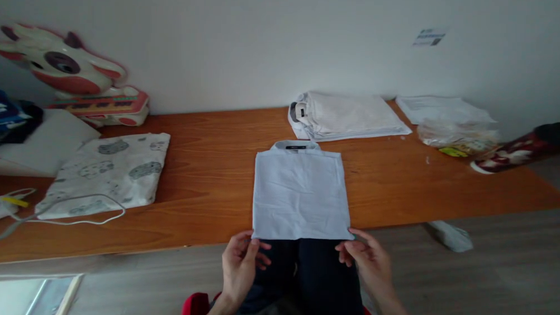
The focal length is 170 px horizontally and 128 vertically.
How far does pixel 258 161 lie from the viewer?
491mm

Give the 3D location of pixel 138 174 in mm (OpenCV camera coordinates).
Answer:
(-384, 62, 445)

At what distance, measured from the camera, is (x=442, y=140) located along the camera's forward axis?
0.544 m

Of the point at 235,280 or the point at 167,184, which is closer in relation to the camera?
the point at 235,280

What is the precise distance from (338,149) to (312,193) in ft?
0.750

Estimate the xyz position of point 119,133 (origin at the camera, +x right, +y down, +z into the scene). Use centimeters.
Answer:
(-56.1, -11.1, 59.1)

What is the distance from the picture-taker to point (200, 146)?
544mm

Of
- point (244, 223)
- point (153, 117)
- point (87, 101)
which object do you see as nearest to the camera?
point (244, 223)

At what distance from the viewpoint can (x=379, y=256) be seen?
0.318 meters

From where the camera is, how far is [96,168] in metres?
0.456

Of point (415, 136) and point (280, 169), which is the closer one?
point (280, 169)

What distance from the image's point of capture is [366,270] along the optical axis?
0.296 meters

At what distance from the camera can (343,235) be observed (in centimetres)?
35.8

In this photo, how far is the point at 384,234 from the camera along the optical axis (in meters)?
0.876

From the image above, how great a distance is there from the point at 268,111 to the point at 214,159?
0.336m

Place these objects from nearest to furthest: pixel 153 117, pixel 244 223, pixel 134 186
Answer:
pixel 244 223 → pixel 134 186 → pixel 153 117

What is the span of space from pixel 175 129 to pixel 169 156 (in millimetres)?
147

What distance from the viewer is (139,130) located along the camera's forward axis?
0.598m

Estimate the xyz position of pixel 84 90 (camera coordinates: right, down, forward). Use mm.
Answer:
(-576, -258, 511)

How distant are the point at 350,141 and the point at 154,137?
638 millimetres

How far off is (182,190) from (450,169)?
2.457ft

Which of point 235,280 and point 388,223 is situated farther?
point 388,223

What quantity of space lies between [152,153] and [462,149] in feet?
2.962
